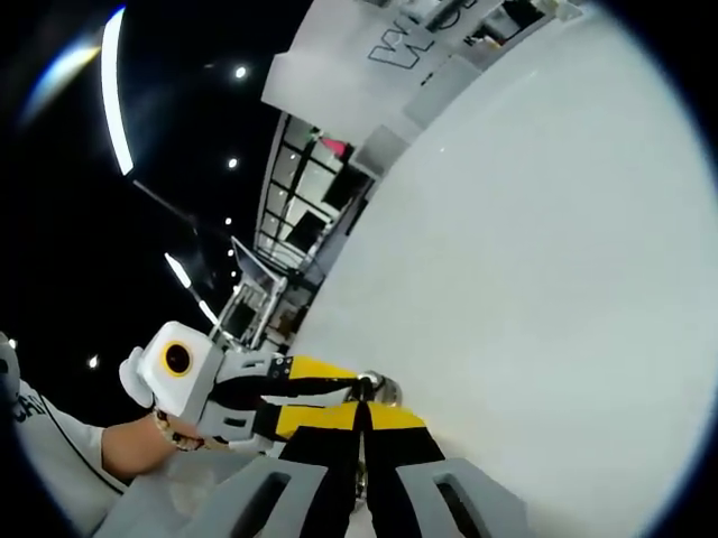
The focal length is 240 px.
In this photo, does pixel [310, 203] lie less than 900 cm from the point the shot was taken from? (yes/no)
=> yes
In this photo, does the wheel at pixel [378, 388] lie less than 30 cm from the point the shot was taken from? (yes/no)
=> yes
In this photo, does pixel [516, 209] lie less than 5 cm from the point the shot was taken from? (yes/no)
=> no
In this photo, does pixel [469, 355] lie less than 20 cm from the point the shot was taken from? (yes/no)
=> yes
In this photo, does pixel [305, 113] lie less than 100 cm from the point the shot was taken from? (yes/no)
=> no
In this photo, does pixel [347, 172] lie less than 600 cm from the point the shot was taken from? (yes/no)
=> yes
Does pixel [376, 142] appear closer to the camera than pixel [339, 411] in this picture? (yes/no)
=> no
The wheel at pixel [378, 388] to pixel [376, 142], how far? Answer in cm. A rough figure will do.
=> 181 cm
